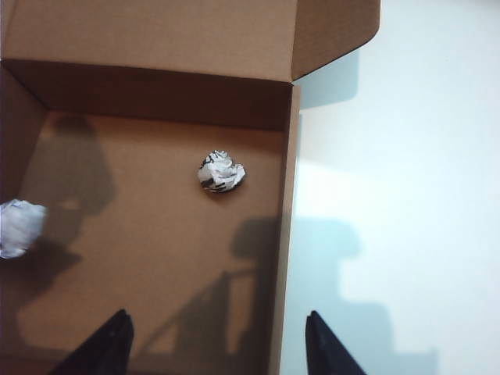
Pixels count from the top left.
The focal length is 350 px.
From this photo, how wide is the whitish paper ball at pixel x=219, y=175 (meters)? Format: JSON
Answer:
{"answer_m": 0.029}
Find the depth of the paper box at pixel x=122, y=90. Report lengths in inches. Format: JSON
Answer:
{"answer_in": 10.1}
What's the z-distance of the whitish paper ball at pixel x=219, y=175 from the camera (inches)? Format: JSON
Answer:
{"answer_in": 9.6}
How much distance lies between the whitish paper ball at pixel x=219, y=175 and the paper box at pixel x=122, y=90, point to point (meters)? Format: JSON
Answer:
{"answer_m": 0.094}
